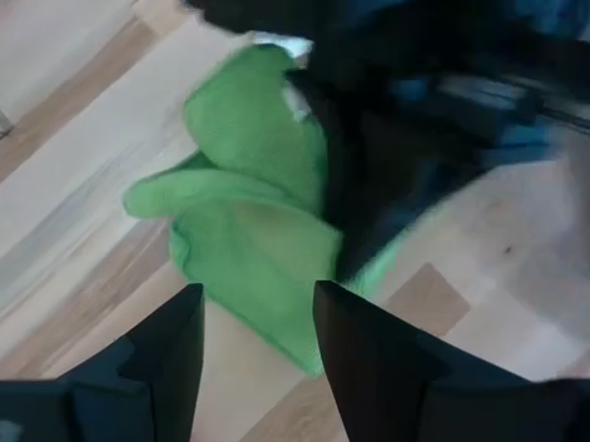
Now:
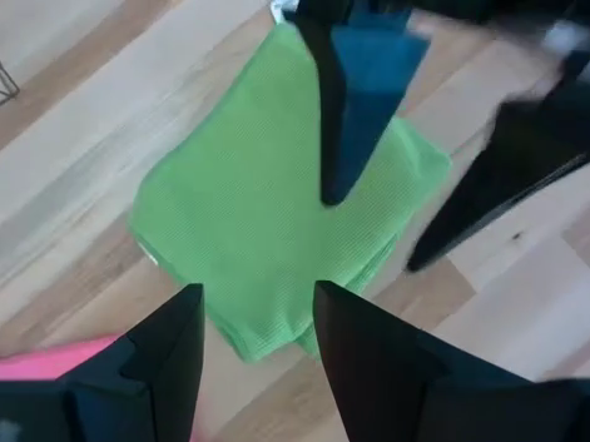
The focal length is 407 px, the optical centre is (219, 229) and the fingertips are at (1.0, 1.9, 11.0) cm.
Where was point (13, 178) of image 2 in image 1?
[8, 214]
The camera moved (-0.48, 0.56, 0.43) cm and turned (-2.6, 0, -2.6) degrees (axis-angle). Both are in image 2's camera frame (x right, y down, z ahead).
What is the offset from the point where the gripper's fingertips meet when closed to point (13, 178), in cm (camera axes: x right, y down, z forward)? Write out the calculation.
In image 1: (8, 214)
Lens distortion: small
Without the rotation = (8, 214) rotated by (2.6, 0, 2.6) degrees = (9, 186)
Parallax in y = 186 - 178 = 8 px, too small to triangulate
Depth by eye ~ 30.3 cm
Right of the camera ~ -15.5 cm
Down from the camera ~ -3.9 cm
From the fingertips = (right, down, depth) - fingertips = (-15.5, -3.9, 30.3) - (1.0, 1.9, 11.0) = (-16.5, -5.8, 19.3) cm
Between the fingers? no
